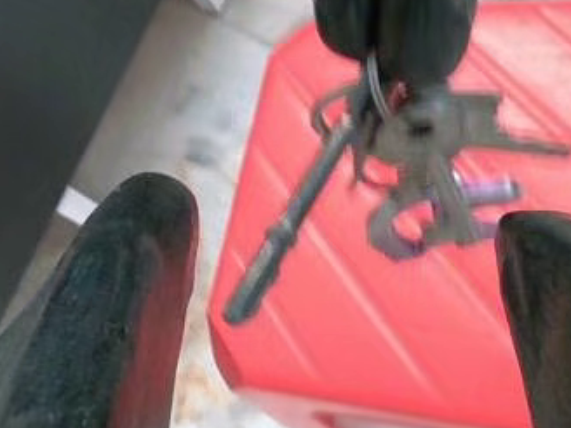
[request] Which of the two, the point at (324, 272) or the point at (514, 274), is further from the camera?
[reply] The point at (324, 272)
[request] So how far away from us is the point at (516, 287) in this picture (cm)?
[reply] 9.5 cm
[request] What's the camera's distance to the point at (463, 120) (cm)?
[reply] 12.0 cm
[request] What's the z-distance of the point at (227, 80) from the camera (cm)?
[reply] 106.6 cm
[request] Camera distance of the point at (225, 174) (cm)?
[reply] 100.4 cm
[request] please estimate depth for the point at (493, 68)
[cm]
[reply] 43.1 cm
